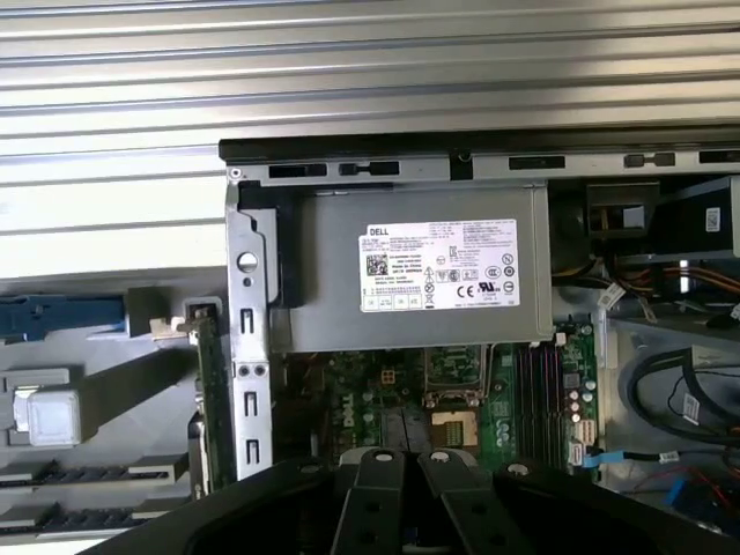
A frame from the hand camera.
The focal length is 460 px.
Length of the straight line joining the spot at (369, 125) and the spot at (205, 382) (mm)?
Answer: 237 millimetres
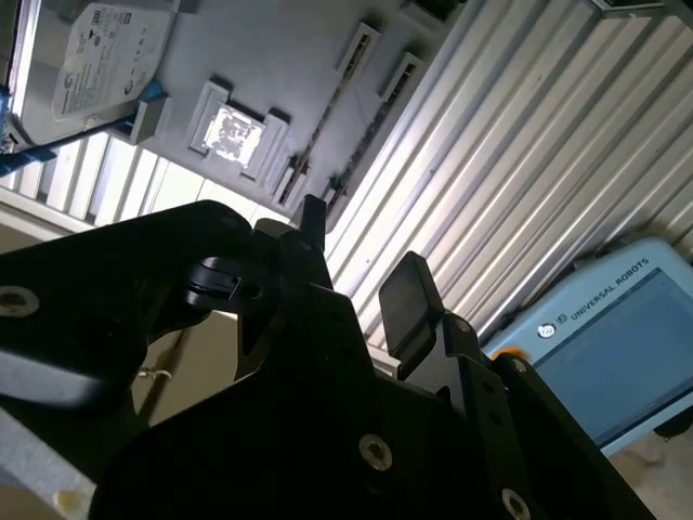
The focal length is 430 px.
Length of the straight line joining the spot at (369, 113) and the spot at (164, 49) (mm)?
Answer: 151 millimetres
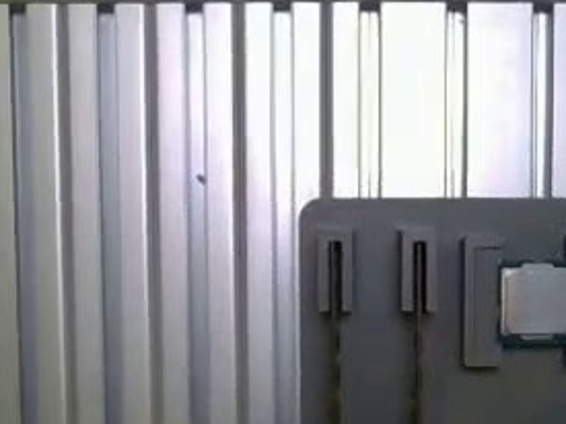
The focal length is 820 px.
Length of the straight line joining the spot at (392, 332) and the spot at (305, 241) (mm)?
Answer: 56 millimetres
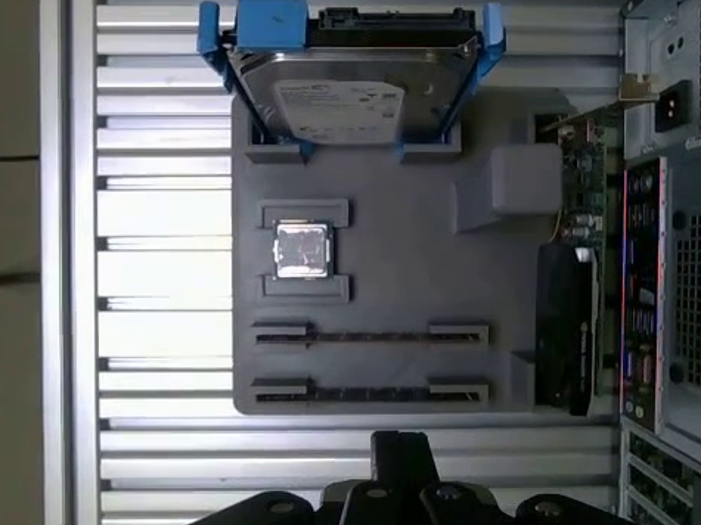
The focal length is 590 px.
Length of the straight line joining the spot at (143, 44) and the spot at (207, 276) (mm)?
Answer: 156 millimetres
